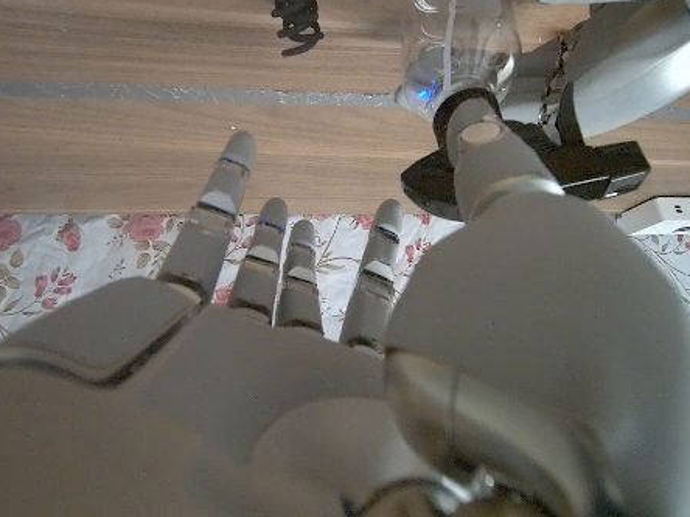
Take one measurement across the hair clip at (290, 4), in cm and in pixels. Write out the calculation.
True span: about 2.7 cm
Endpoints: (273, 7), (316, 0)
Span in the image = sqrt((316 - 273)^2 + (7 - 0)^2) = 44 px
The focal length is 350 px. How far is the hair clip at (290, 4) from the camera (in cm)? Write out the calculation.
Distance from the camera = focal length * true span / span in the image = 350 * 2.7 / 44 = 21.5 cm
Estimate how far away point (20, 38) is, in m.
0.268
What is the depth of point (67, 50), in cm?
28.1
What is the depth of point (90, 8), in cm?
25.1
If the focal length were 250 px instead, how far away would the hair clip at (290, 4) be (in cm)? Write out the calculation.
Distance from the camera = focal length * true span / span in the image = 250 * 2.7 / 44 = 15.3 cm
